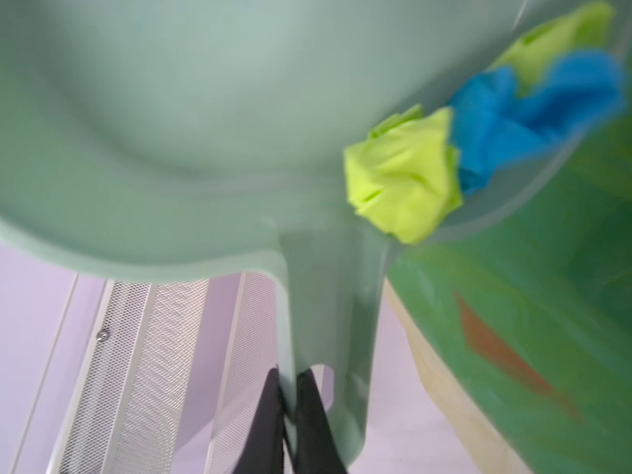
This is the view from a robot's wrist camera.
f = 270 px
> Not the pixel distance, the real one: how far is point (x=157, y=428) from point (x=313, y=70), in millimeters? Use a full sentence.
From point (x=157, y=428) to point (x=313, y=70) it is 301 millimeters.
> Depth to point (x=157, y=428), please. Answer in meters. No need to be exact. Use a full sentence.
Point (x=157, y=428) lies at roughly 0.23 meters from the camera.
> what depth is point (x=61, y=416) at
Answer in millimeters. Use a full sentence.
Relative to the camera, point (x=61, y=416) sits at a depth of 268 millimeters.
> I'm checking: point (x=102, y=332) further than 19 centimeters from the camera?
yes
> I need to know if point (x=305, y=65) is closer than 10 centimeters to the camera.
yes
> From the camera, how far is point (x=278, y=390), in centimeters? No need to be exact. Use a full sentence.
Looking through the camera, point (x=278, y=390) is about 8 centimeters away.
